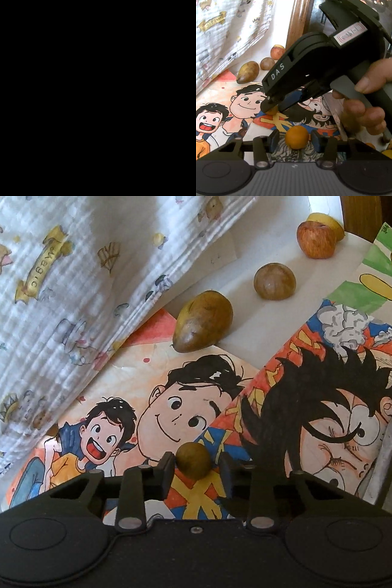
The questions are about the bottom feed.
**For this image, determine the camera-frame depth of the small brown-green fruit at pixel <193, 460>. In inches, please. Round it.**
6 inches

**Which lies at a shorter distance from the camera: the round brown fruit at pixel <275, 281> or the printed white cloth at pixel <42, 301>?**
the printed white cloth

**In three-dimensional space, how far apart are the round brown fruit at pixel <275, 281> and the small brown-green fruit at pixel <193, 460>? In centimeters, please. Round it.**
20 centimeters

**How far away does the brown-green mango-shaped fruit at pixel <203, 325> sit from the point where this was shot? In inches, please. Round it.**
8 inches

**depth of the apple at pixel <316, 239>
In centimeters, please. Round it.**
23 centimeters

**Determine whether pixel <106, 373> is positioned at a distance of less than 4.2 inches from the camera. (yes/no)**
no

